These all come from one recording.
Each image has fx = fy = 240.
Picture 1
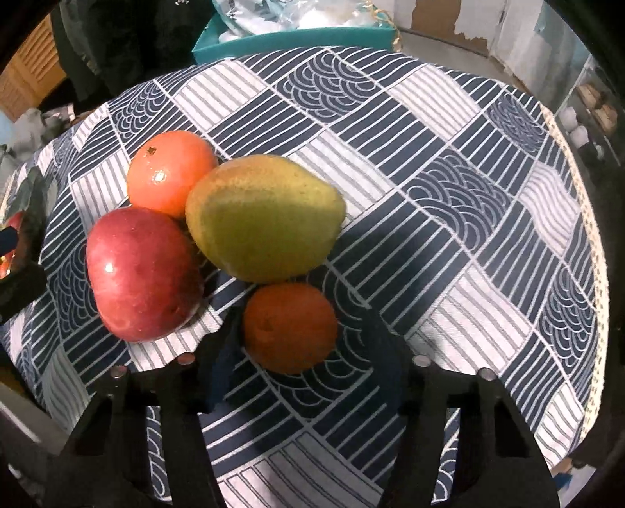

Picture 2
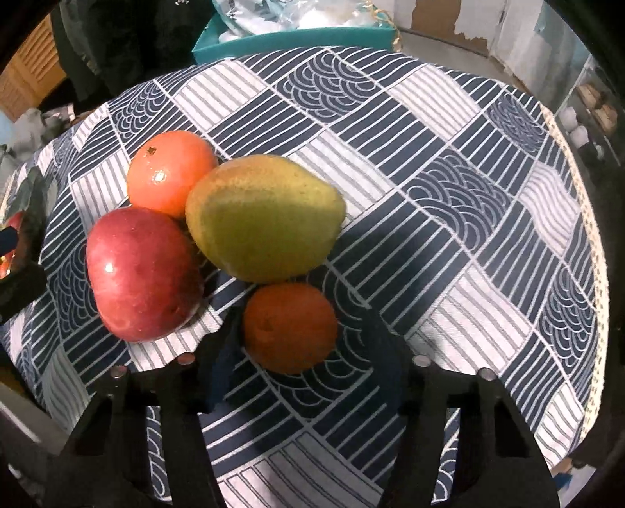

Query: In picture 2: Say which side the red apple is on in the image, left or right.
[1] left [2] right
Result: 1
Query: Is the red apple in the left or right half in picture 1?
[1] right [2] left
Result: 2
